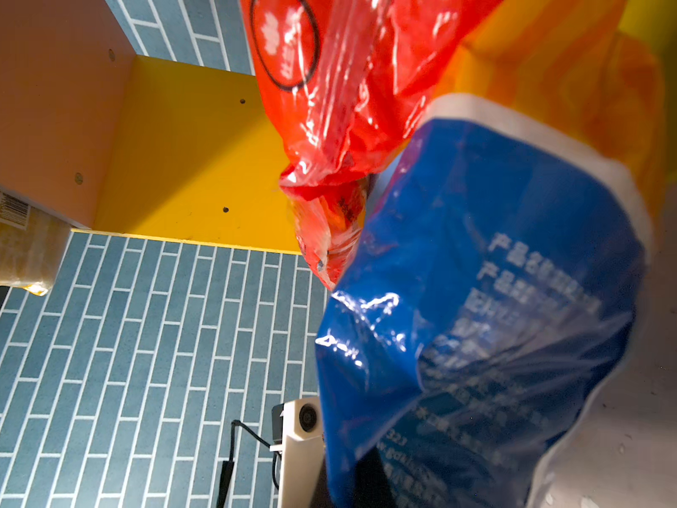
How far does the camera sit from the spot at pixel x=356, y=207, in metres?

Roughly 0.170 metres.

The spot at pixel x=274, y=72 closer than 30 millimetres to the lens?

no

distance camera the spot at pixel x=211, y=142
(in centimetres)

Maybe 32.6 centimetres.

